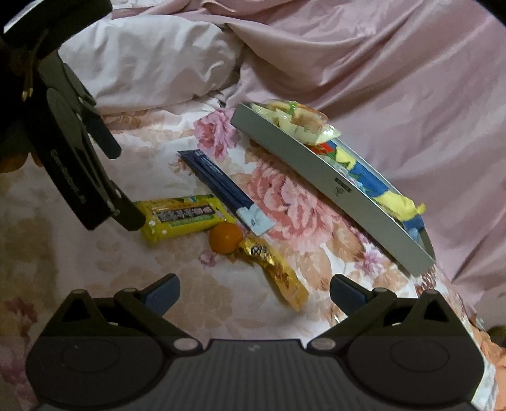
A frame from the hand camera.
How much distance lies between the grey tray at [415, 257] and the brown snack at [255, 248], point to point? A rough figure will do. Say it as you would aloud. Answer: twenty-one centimetres
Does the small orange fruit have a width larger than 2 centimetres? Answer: yes
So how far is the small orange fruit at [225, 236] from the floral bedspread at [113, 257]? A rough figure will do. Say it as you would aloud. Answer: twelve centimetres
